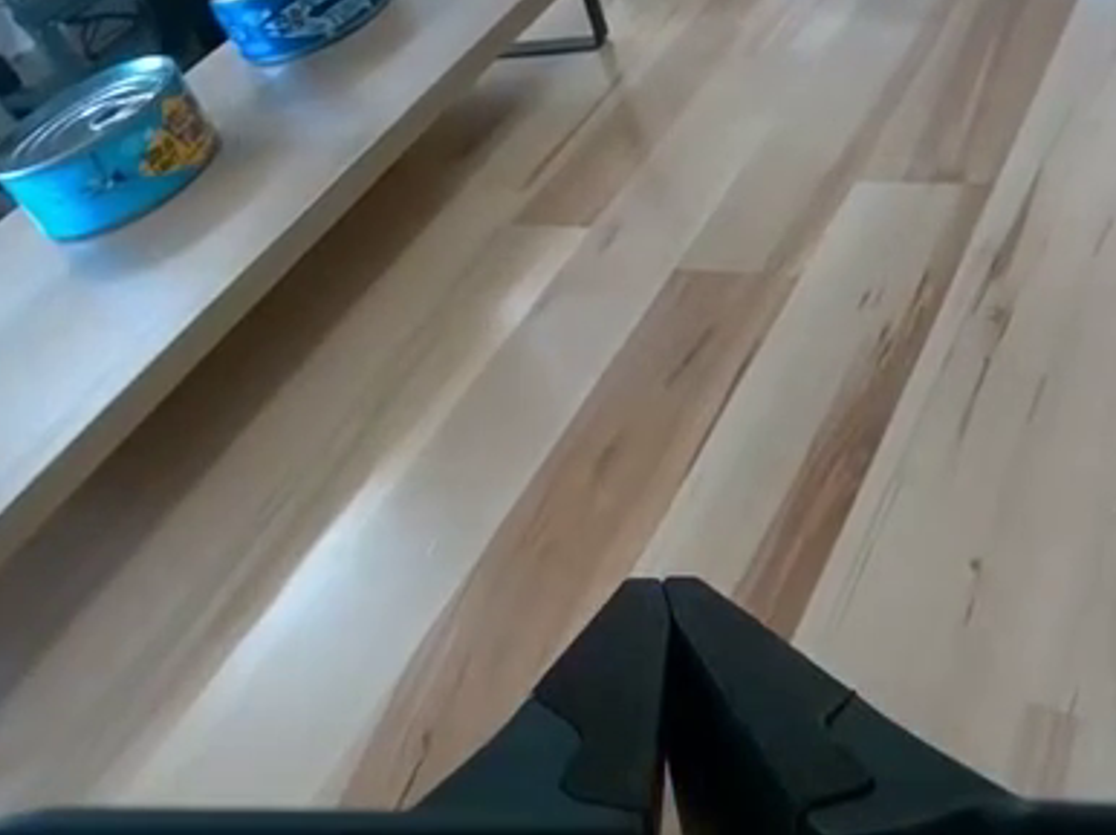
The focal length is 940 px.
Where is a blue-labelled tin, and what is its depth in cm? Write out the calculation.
Location: (93, 163)
Endpoints: (18, 203), (192, 100)
Apparent span = sqrt((192 - 18)**2 + (203 - 100)**2) = 202 px
Physical span ~ 7.9 cm
Distance from the camera = focal length * physical span / apparent span = 940 * 7.9 / 202 = 36.8 cm
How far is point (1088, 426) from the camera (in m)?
0.22
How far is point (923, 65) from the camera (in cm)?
34.2
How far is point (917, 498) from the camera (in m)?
0.22
